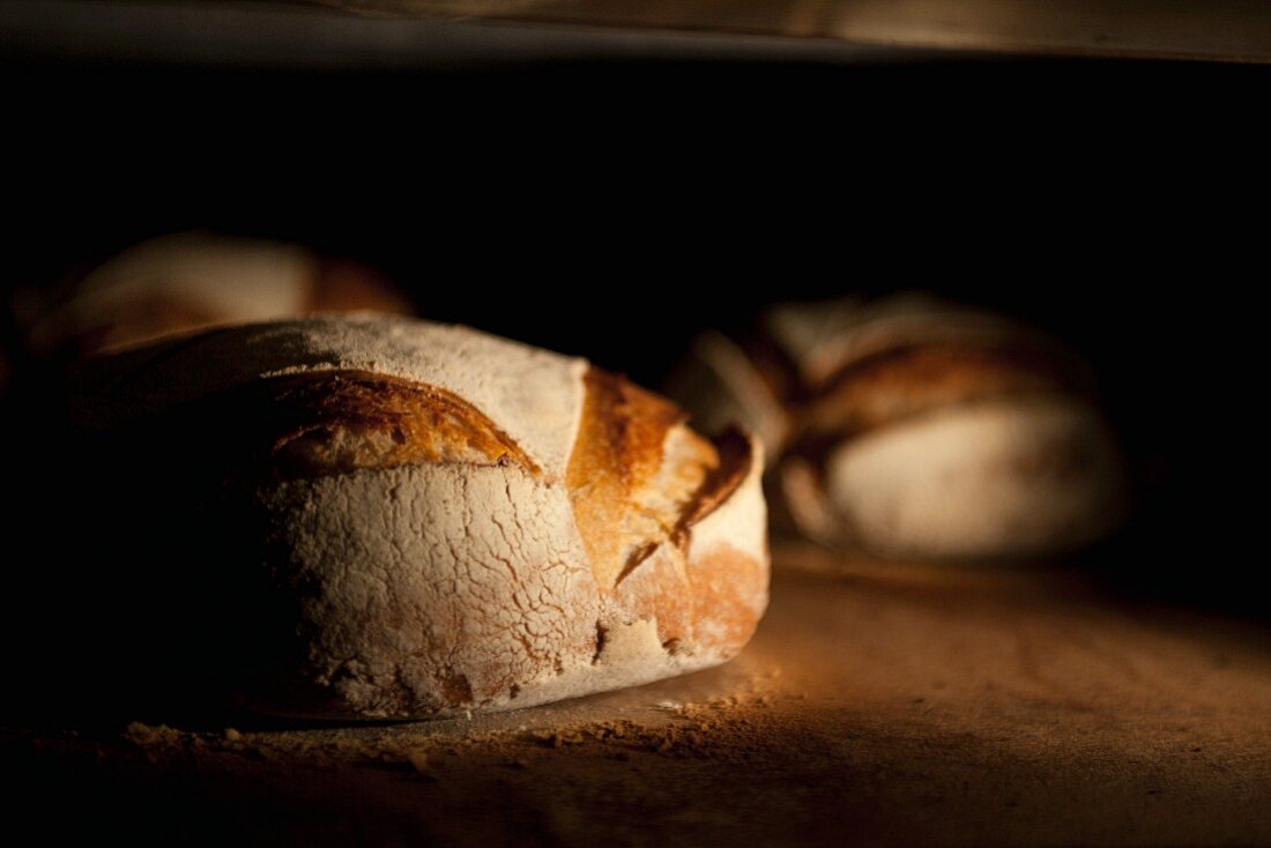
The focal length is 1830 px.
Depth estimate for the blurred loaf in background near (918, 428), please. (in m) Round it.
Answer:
0.88
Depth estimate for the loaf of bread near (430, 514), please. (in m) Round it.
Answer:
0.57
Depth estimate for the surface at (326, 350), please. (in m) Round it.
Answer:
0.61
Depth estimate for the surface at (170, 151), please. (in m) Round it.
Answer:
1.06
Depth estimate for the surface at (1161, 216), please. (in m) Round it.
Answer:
1.05
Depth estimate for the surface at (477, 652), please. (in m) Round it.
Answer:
0.57
